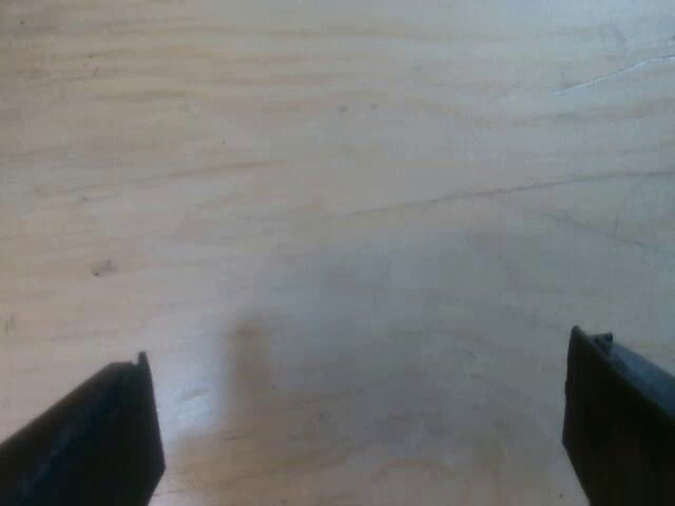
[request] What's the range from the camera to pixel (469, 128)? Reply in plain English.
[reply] From the lens, pixel (469, 128) is about 17.4 centimetres away.
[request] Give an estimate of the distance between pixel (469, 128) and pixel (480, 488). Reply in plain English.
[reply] In the real scene, pixel (469, 128) and pixel (480, 488) are separated by 9.5 centimetres, point to point.
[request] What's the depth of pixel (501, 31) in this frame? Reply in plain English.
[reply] The camera sees pixel (501, 31) at a depth of 17.6 centimetres.
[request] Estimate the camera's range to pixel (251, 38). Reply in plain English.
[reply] The distance between the lens and pixel (251, 38) is 17.6 centimetres.
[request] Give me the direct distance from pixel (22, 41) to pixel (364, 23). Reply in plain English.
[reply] The straight-line distance between pixel (22, 41) and pixel (364, 23) is 9.3 centimetres.
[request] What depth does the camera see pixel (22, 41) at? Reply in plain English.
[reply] From the lens, pixel (22, 41) is about 17.6 centimetres away.
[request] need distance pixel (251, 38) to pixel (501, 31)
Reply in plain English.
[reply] From pixel (251, 38) to pixel (501, 31) it is 6.8 centimetres.
